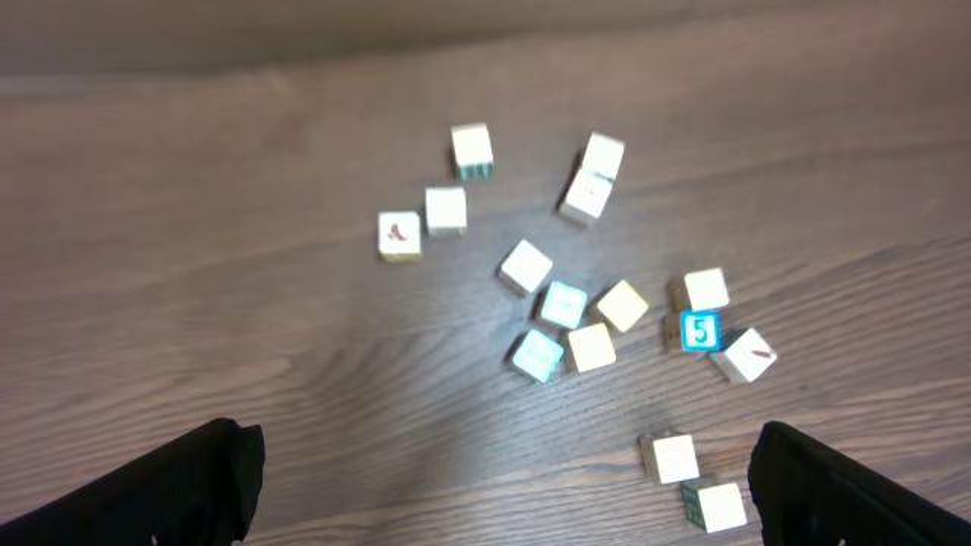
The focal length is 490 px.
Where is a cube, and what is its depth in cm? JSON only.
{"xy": [747, 357], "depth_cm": 38.2}
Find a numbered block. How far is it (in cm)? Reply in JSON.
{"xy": [537, 355], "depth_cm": 36.9}
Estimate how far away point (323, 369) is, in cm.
38.6
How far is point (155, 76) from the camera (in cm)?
42.5
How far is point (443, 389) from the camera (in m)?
0.389
